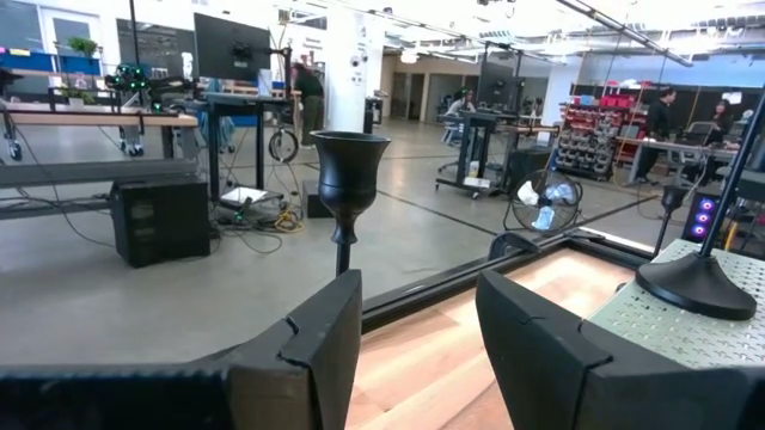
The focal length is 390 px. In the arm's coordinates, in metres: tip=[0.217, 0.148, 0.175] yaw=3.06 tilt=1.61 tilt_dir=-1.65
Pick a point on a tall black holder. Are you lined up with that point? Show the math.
Tall black holder: at (348, 179)
Going straight down, the gripper lands: below the image
Gap right in the image: about -0.026 m
Gap up in the image: about 0.045 m
Image right, in the arm's axes = (cos(yaw), sin(yaw)) = (cos(3.06), sin(3.06)) = (-0.997, 0.082)
Image up, in the arm's axes = (-sin(yaw), cos(yaw)) = (-0.082, -0.997)
Move = gap right * image right + gap up * image up = -0.026 * (-0.997, 0.082) + 0.045 * (-0.082, -0.997) = (0.022, -0.047) m
New position = tip + move = (0.217, 0.148) + (0.022, -0.047) = (0.239, 0.101) m
Length of the move = sqrt(0.022^2 + (-0.047)^2) = 0.052 m
Lined up (within 0.02 m)? 0.052 >= 0.02, so no
